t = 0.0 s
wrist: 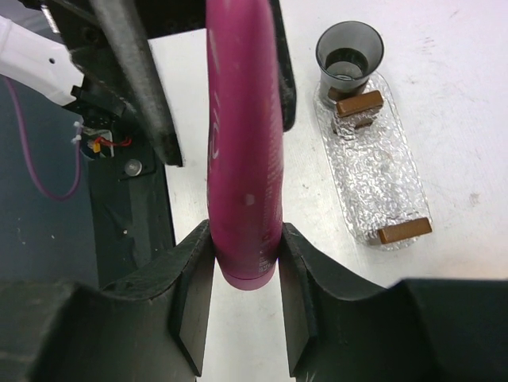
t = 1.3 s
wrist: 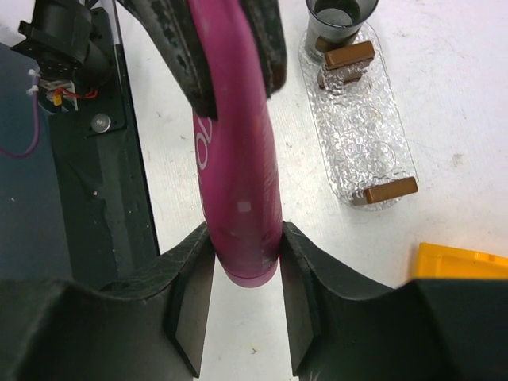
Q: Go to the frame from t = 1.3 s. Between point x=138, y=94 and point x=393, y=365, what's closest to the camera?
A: Point x=393, y=365.
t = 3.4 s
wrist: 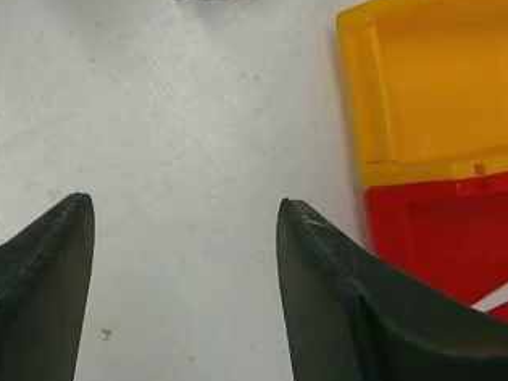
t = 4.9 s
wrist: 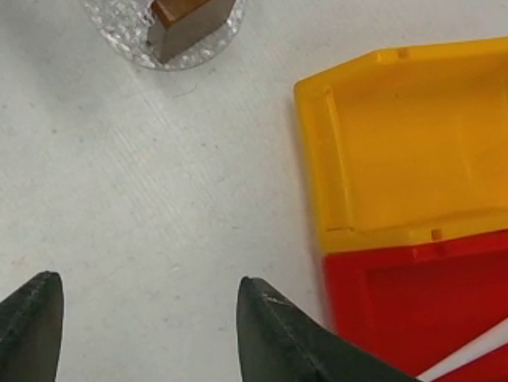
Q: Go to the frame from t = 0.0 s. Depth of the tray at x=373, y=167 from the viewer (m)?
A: 0.461 metres.
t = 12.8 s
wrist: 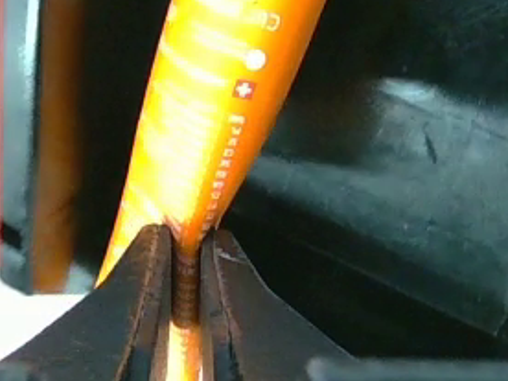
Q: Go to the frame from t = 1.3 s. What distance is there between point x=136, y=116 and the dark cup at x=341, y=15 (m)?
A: 0.326 metres.
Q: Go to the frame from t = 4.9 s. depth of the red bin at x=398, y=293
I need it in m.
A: 0.456 metres.
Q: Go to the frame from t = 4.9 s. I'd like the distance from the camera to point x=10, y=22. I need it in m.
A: 0.427 metres.
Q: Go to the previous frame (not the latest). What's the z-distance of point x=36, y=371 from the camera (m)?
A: 0.111 metres.
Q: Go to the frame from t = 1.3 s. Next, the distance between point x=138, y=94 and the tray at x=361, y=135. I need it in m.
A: 0.339 metres.
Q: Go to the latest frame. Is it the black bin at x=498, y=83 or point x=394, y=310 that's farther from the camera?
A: Point x=394, y=310.
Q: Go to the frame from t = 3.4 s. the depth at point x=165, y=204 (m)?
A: 0.441 metres.
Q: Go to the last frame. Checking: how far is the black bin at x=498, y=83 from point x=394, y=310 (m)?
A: 0.066 metres.
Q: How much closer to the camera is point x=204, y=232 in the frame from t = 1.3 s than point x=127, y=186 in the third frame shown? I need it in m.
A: 0.314 metres.
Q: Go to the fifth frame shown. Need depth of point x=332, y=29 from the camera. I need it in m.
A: 0.175 metres.
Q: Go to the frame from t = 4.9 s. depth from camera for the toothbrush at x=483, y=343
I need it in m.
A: 0.442 metres.
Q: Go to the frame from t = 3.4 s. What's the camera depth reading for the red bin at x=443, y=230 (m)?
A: 0.462 metres.
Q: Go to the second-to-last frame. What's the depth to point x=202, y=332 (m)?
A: 0.432 metres.
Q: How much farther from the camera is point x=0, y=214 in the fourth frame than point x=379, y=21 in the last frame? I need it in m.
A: 0.242 metres.
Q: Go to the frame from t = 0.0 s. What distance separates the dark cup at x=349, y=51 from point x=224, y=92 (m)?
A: 0.418 metres.
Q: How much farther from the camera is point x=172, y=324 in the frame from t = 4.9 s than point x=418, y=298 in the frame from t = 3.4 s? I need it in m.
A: 0.338 metres.
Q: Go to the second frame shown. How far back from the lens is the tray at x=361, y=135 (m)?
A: 0.442 metres.
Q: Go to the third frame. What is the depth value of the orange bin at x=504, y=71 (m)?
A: 0.474 metres.
